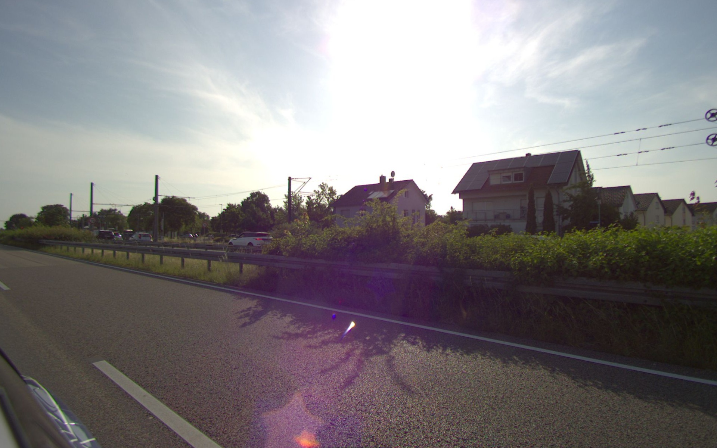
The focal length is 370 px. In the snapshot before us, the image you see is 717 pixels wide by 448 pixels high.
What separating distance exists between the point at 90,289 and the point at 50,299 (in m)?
1.40

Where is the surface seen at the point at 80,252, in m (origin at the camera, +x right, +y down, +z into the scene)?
(-17.92, 1.89, 24.47)

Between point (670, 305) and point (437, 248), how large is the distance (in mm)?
3430

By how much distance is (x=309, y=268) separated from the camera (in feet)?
28.3

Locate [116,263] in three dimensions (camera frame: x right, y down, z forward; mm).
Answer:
(-10507, 1771, 16552)

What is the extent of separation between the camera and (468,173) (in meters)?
45.8

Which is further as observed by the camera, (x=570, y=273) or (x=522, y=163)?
(x=522, y=163)

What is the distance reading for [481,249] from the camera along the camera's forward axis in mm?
6747

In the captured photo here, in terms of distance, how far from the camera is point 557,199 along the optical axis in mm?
36715

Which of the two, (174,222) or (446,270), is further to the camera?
(174,222)

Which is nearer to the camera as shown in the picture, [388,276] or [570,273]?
[570,273]

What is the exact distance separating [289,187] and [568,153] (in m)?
29.9

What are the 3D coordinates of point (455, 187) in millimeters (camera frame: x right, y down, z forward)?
(12009, -3973, 43839)

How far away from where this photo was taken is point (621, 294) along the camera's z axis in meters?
4.83

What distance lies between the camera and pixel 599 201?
95.9 ft

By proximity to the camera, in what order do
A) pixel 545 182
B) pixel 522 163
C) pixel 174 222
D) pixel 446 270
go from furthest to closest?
pixel 174 222, pixel 522 163, pixel 545 182, pixel 446 270

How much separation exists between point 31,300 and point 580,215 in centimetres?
3486

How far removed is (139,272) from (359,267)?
9.69m

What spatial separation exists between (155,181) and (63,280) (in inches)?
1954

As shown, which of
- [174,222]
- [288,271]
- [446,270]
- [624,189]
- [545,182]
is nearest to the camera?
[446,270]

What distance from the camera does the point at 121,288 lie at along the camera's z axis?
9784mm

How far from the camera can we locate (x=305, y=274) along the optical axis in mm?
8829

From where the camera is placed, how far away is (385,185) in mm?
56458
